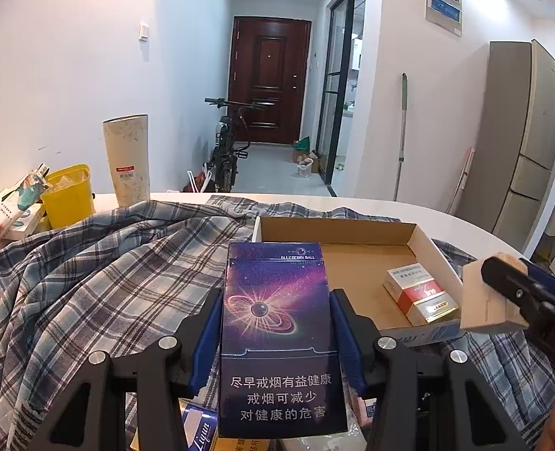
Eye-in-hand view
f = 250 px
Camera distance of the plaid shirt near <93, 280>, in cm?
22.0 centimeters, roughly.

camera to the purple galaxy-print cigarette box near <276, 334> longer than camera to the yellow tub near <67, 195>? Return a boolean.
false

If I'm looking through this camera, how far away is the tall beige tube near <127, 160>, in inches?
The camera is 13.7 inches from the tall beige tube near <127, 160>.

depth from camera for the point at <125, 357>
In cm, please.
About 6.4 centimeters from the camera.

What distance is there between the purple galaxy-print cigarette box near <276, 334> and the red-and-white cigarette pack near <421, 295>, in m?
It comes to 0.213 meters.

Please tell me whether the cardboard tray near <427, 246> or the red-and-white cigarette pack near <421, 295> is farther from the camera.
I think the cardboard tray.

